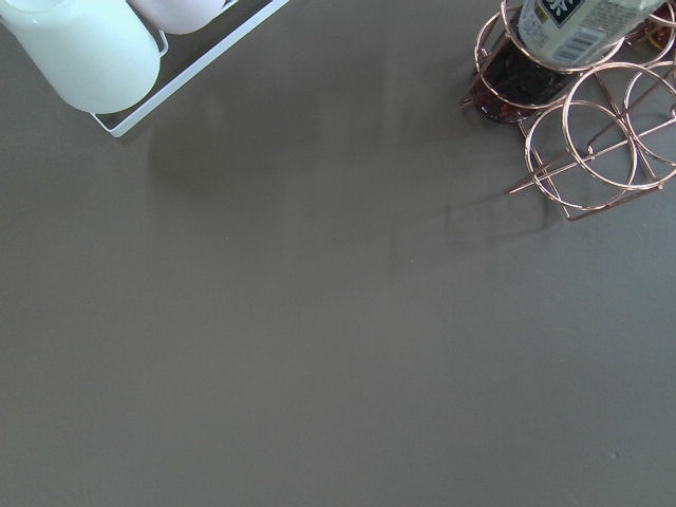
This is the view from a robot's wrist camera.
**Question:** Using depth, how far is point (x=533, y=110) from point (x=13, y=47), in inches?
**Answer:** 17.5 inches

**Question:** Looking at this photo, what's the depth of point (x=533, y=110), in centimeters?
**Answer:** 40.2 centimeters

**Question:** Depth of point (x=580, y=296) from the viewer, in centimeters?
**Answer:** 41.8 centimeters

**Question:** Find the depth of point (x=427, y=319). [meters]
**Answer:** 0.409 meters

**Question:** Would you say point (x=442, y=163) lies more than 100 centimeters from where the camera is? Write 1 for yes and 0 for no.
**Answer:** 0

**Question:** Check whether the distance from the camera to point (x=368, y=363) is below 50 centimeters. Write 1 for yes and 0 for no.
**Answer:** 1

